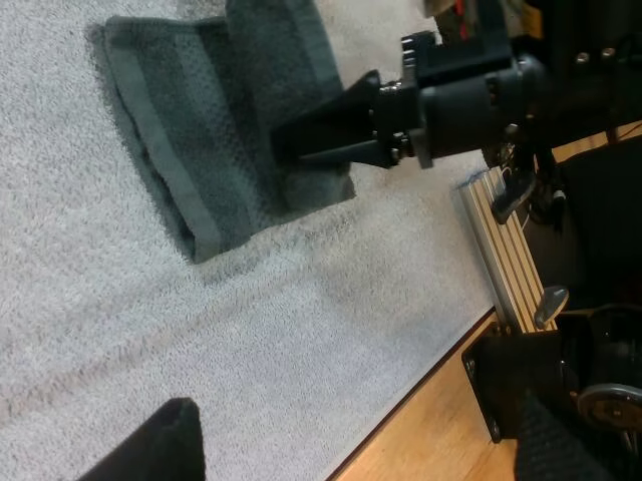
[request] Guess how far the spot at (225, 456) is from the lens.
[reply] 35.5 centimetres
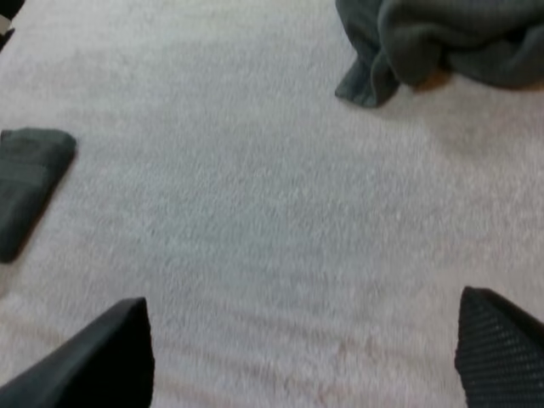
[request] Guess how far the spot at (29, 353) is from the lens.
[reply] 49.5 centimetres
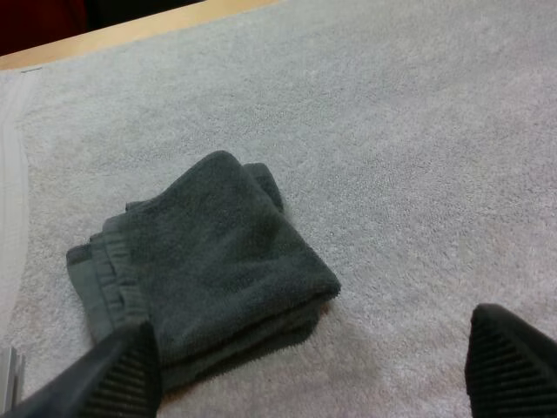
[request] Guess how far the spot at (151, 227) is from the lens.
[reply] 39.6 centimetres
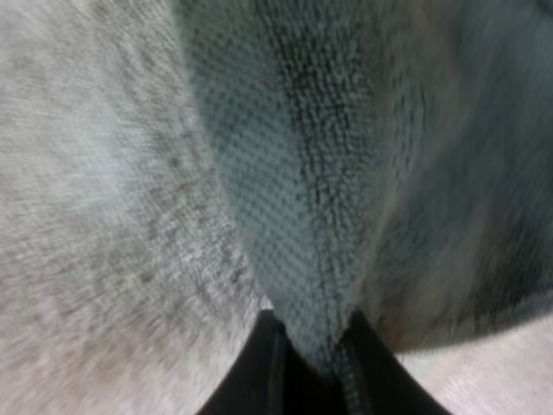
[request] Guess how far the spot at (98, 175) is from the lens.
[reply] 18.0 centimetres
